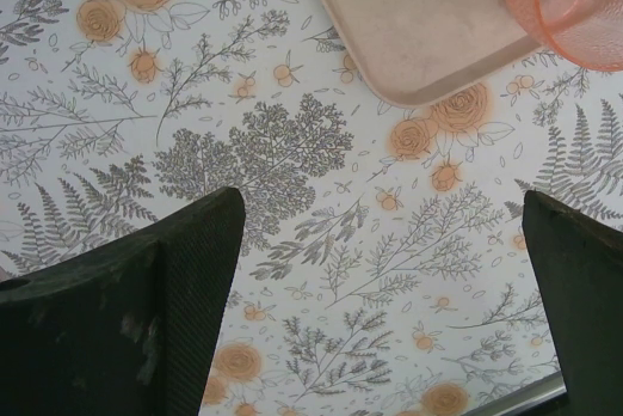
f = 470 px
I need the approach-axis distance from the fingertips to the tray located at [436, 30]. (in cm) Round it. Number only. -> 17
Is the gripper more to the left than the tray is? -> yes
